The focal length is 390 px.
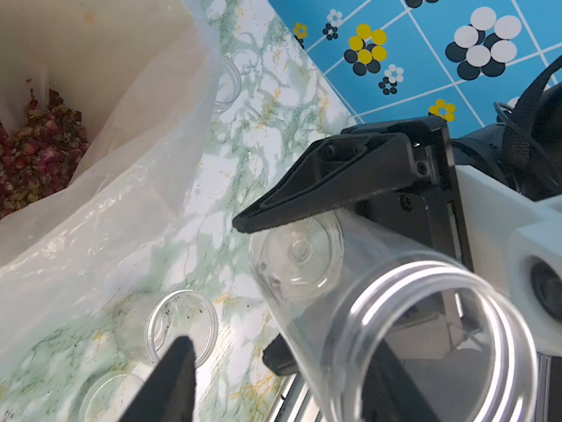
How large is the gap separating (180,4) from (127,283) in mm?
315

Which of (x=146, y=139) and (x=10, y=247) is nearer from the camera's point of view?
(x=10, y=247)

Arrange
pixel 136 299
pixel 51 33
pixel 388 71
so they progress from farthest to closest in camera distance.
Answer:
pixel 388 71 → pixel 136 299 → pixel 51 33

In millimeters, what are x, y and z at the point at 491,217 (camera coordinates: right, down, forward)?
(87, 1, 166)

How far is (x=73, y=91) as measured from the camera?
37.6 cm

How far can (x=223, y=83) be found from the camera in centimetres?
57.8

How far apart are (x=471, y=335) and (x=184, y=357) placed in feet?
0.265

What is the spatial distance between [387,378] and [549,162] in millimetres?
170

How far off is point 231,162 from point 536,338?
1.531 ft

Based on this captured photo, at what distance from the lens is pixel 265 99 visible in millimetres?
626

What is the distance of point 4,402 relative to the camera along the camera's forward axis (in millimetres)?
374

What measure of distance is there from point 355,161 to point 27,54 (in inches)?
13.60

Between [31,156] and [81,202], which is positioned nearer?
[81,202]

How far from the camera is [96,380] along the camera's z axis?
0.423 metres

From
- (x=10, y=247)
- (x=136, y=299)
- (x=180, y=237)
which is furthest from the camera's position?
(x=180, y=237)

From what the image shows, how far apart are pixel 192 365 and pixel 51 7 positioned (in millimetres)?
330

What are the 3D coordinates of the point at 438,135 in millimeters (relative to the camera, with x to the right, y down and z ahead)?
(75, -35, 183)

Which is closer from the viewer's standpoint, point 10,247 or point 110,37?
point 10,247

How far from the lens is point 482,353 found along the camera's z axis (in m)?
0.118

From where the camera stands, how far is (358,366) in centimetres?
9.7

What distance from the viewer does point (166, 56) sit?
0.251 meters

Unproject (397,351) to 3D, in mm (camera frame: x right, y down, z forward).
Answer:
(40, 43, 144)

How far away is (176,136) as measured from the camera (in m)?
0.221
